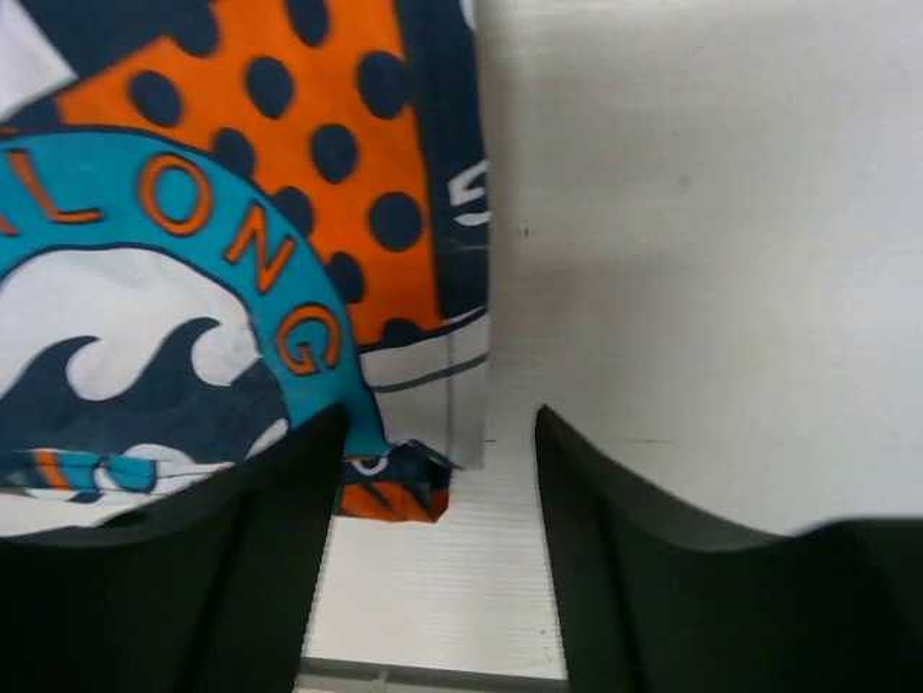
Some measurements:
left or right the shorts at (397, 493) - left
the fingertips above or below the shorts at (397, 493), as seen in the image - above
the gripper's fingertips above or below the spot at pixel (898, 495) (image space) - above
